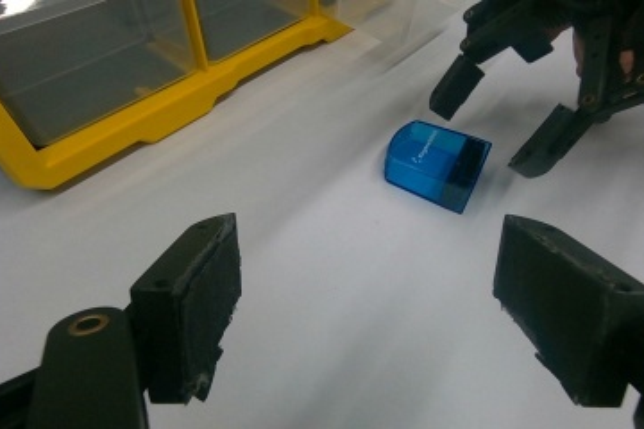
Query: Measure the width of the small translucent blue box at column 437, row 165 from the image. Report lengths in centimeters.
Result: 5.8
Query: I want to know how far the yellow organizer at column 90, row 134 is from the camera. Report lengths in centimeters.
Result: 23.6
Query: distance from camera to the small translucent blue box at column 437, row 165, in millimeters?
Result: 239
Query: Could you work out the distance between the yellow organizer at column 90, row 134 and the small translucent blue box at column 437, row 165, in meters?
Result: 0.214
